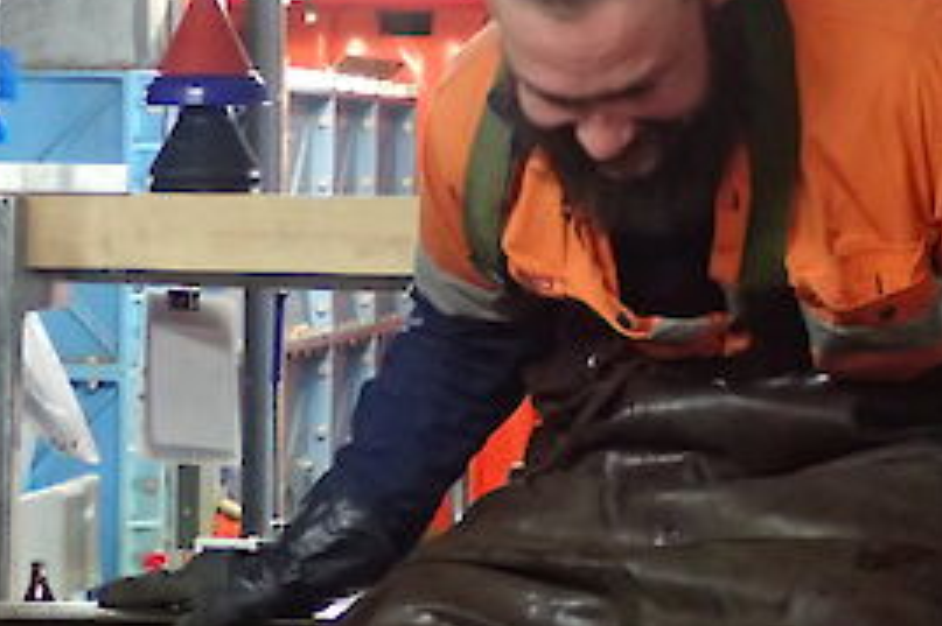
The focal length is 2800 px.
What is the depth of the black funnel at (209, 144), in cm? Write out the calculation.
Edge pixels: (149, 171), (257, 171)
Physical size ≈ 15.3 cm
Size in the image = 257 − 149 = 108 px
Depth = focal length × physical size / size in the image = 2800 × 15.3 / 108 = 396.7 cm
